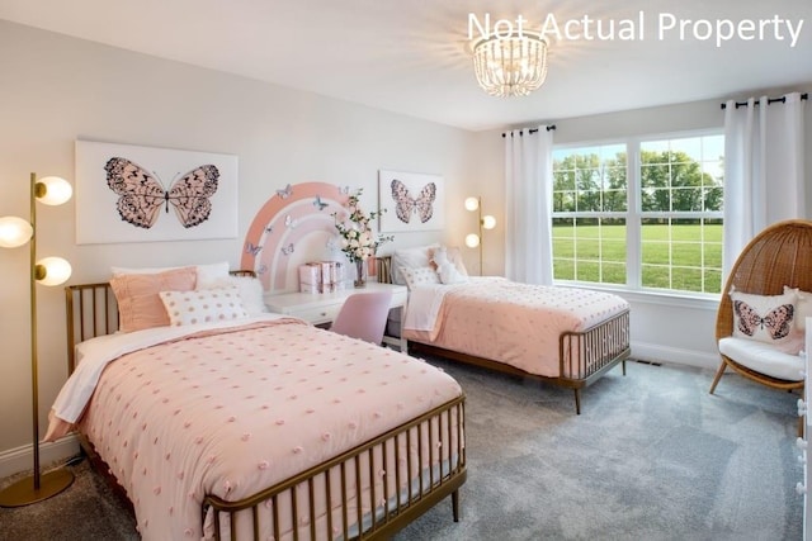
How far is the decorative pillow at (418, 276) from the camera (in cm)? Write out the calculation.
Endpoints: (403, 279), (437, 274)
True size ≈ 32.5 cm
Size in the image = √((437 − 403)² + (279 − 274)²) = 34 px
Focal length ≈ 470 px
Distance from the camera = focal length × true size / size in the image = 470 × 32.5 / 34 = 449.3 cm
